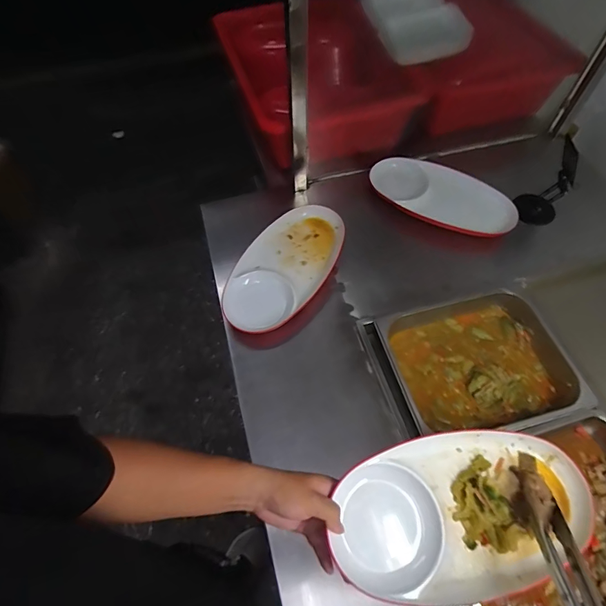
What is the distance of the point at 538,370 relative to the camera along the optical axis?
2.422 feet

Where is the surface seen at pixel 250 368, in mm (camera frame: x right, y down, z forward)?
(-96, 120, 710)

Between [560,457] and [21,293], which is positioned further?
[21,293]

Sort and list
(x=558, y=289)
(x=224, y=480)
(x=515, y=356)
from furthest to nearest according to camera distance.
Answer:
1. (x=558, y=289)
2. (x=515, y=356)
3. (x=224, y=480)

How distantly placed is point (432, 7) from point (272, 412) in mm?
1028

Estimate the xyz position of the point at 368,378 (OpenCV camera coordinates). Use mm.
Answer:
(120, 138, 705)

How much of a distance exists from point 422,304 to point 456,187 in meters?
0.306

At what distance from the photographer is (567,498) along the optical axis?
0.508 metres

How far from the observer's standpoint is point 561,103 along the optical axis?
966 mm

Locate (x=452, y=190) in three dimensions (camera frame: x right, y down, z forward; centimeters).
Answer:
(34.0, -25.5, 87.6)

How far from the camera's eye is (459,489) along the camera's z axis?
1.624ft

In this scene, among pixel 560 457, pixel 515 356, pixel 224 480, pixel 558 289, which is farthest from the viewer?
pixel 558 289

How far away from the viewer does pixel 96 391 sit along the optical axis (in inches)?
55.75

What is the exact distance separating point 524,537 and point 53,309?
69.95 inches

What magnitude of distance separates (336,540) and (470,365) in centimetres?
44.2

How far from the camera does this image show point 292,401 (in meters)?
0.696

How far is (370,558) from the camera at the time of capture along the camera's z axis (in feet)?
1.465

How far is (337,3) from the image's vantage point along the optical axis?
35.95 inches

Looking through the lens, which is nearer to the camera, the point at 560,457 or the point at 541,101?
the point at 560,457

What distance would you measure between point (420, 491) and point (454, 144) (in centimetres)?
88.9

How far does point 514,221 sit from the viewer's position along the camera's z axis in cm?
82.8

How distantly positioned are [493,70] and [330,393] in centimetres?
87.3

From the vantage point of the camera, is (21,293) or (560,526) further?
(21,293)
